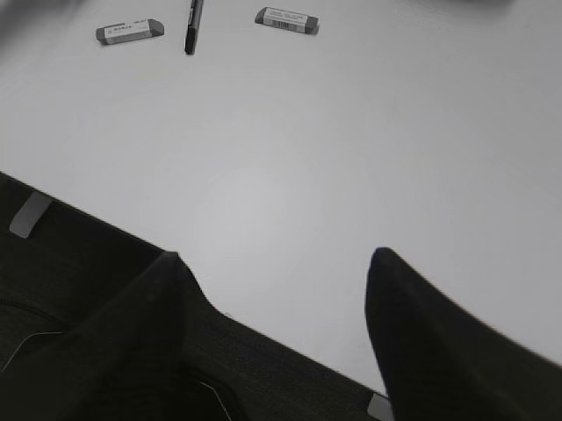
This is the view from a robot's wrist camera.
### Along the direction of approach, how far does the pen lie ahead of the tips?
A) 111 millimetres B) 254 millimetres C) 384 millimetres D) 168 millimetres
C) 384 millimetres

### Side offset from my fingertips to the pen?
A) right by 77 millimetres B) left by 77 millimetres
B) left by 77 millimetres

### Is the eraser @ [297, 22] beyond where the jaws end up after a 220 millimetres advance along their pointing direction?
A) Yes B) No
A) Yes

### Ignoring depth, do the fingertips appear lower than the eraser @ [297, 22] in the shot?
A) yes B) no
A) yes

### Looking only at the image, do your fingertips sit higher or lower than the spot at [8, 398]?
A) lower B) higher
B) higher

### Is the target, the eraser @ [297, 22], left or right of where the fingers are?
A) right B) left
A) right

